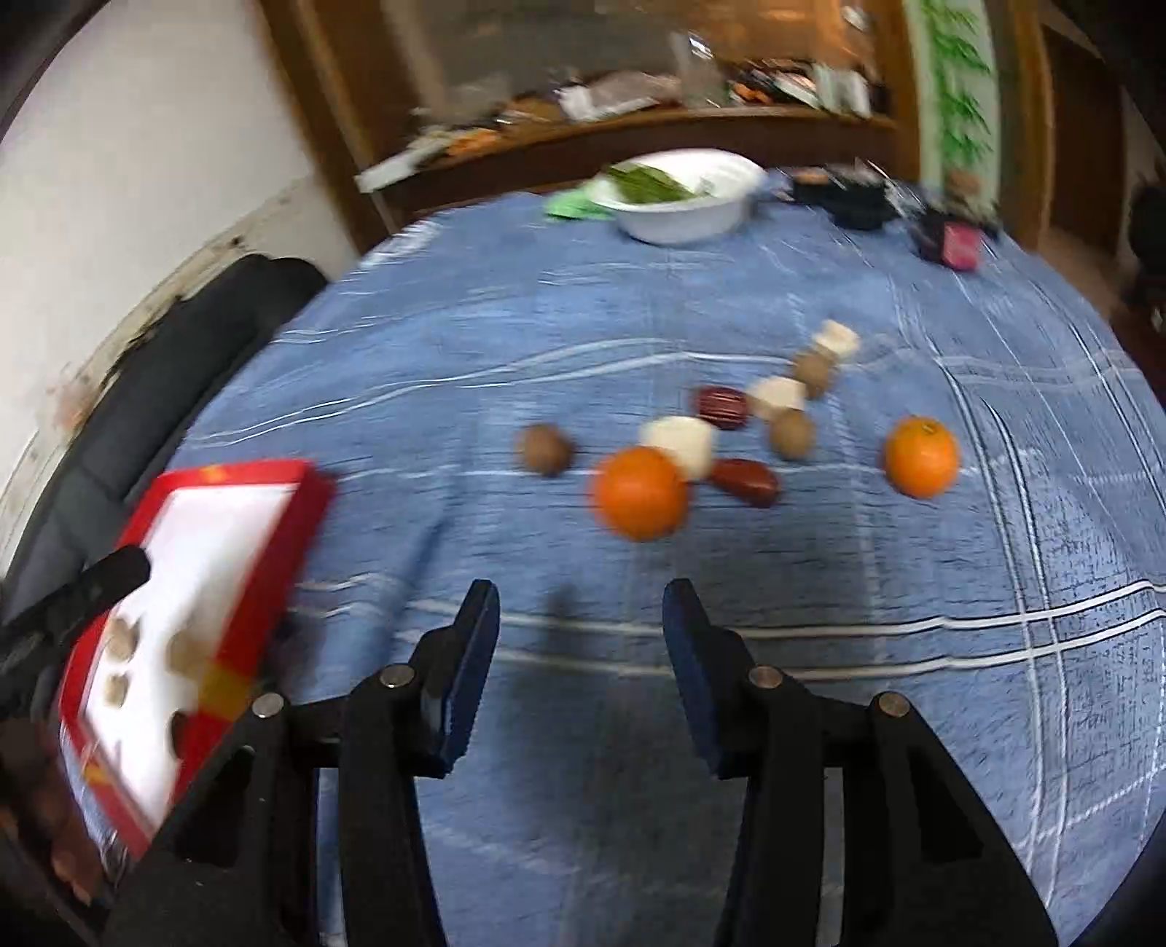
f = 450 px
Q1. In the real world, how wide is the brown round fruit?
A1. roughly 1.0 in

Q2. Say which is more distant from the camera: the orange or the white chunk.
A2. the white chunk

